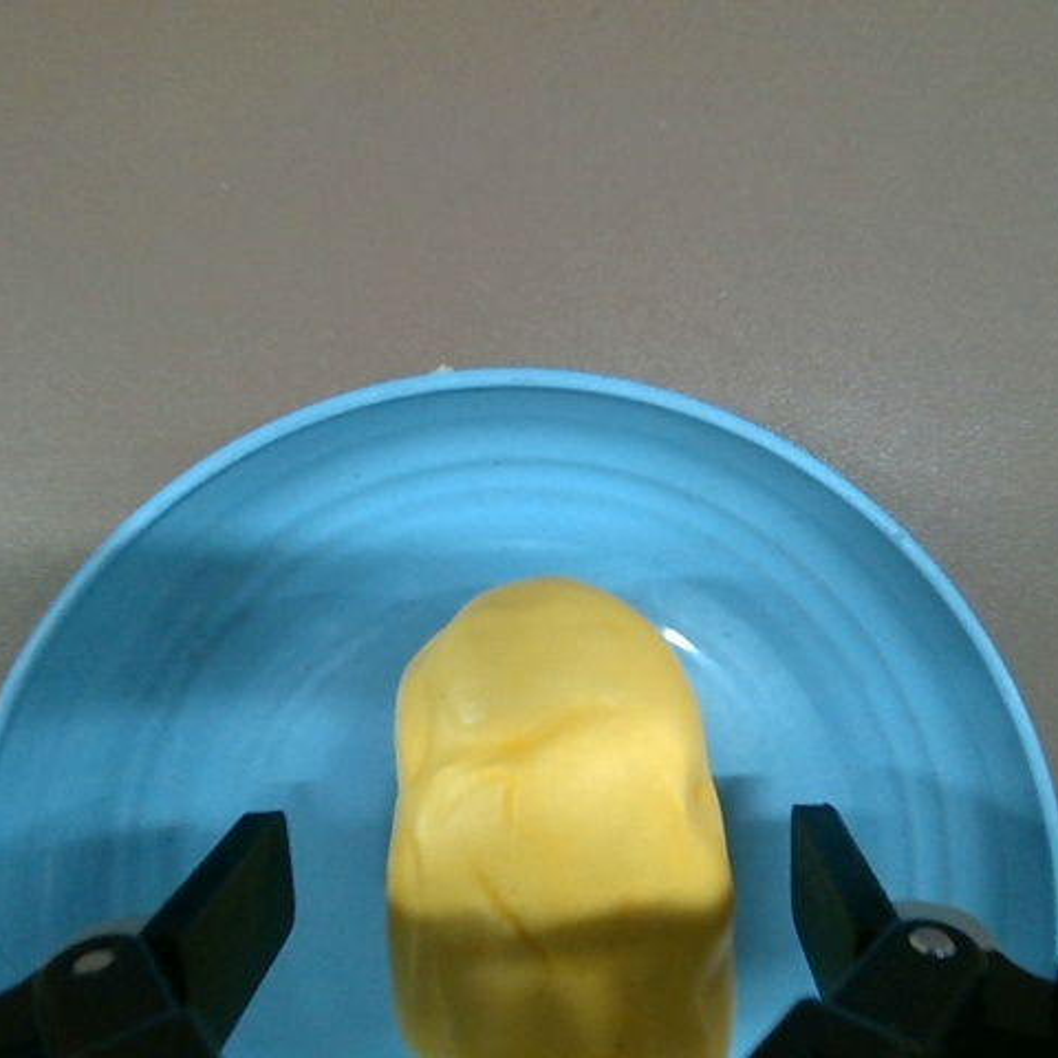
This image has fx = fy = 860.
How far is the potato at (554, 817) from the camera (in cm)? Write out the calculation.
Real size ≈ 4.8 cm
Edges: (393, 817), (721, 817)
Apparent size = 721 - 393 = 328 px
Distance = focal length · real size / apparent size = 860 · 4.8 / 328 = 12.6 cm
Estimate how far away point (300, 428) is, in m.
0.148
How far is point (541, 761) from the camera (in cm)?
11.7
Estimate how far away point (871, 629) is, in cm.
15.6
